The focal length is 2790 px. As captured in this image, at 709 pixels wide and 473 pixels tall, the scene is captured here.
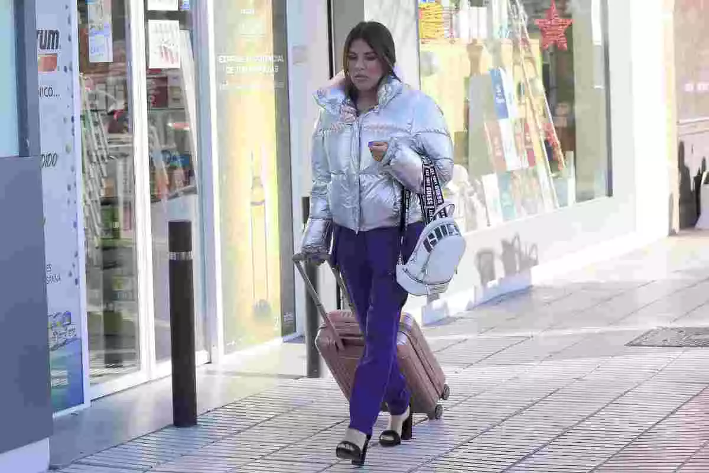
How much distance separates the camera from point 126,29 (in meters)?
16.1

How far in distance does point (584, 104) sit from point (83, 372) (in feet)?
45.5

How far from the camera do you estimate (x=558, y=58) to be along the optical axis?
27.0 metres

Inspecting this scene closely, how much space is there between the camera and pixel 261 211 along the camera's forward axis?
18719mm

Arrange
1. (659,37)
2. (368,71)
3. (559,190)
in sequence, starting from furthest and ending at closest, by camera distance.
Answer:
(659,37), (559,190), (368,71)

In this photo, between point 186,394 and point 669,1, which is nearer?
point 186,394

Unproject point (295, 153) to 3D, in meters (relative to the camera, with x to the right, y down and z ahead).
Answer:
(-0.41, -0.57, 19.19)

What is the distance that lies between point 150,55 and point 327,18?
262 cm

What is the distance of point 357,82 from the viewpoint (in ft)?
40.1

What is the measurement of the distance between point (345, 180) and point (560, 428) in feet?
6.56

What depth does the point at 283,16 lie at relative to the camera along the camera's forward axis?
18953mm

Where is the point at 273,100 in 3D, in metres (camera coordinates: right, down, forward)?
(-0.55, -0.92, 18.87)

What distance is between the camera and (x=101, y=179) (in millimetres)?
15750

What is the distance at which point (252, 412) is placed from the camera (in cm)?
1473

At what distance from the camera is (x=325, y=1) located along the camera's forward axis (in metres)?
18.9

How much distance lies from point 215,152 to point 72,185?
3.01 metres

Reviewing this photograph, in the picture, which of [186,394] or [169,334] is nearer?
[186,394]

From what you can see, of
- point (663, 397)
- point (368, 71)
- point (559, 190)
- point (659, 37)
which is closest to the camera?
point (368, 71)

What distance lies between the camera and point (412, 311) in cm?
1998

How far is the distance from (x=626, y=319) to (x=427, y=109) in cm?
813

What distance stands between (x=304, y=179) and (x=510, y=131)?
5619mm

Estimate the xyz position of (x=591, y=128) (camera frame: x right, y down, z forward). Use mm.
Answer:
(2426, -1103, 28531)

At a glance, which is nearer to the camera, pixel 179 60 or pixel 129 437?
pixel 129 437
